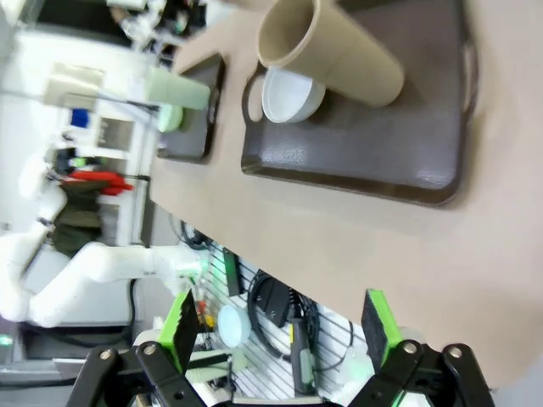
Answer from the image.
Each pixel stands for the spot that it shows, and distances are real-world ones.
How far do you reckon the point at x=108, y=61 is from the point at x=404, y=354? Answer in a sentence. I get 448 cm.
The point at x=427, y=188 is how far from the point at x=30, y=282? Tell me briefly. Around 464 cm, point to point.
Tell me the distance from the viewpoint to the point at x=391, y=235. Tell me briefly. Close to 34 cm.
